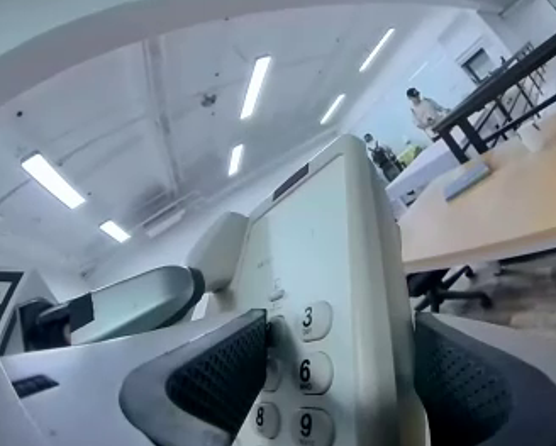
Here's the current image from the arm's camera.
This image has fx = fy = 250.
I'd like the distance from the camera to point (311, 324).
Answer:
0.10 metres.
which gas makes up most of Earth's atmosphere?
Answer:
Nitrogen makes up most of Earth's atmosphere.
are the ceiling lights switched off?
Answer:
No, they're on.
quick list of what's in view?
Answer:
Telephone handset with keypad, gripper fingers, tables, people, ceiling lights, office chair base
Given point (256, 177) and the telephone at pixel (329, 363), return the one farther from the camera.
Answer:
Point (256, 177).
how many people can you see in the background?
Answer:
There are two people in the background.
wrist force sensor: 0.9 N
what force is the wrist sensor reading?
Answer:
The wrist sensor reads 0.9 N.
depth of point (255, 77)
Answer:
3.01 metres.
